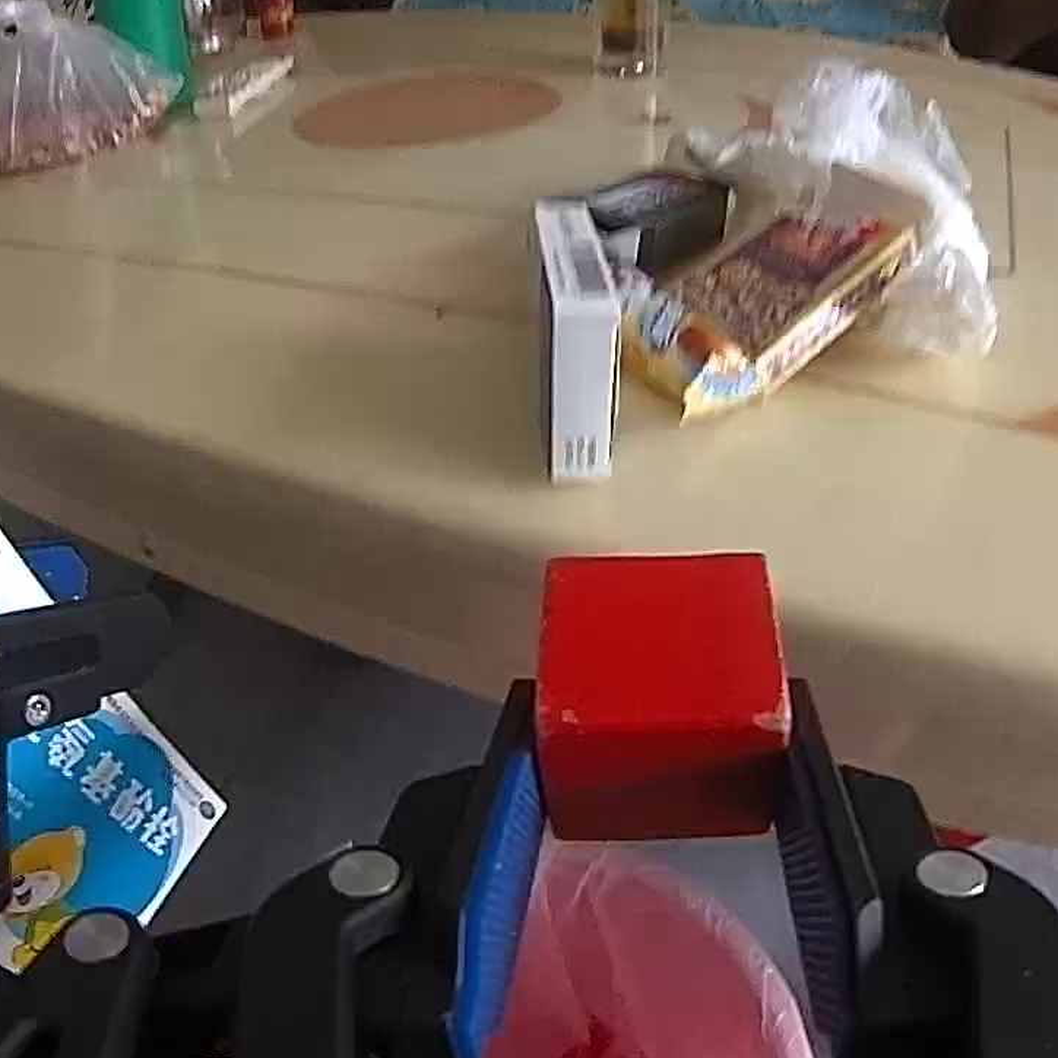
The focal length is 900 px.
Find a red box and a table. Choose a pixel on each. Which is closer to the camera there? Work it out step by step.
Red box: pixel (662, 687), depth ≈ 10.5 cm
Table: pixel (260, 373), depth ≈ 34.5 cm
Depths: 10.5 < 34.5
Closer to the camera: red box
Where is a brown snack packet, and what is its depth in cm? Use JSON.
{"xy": [772, 314], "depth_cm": 32.7}
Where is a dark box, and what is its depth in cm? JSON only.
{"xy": [655, 212], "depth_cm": 38.9}
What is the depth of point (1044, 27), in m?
1.079
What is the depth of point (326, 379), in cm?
34.0
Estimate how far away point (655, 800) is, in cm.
10.9
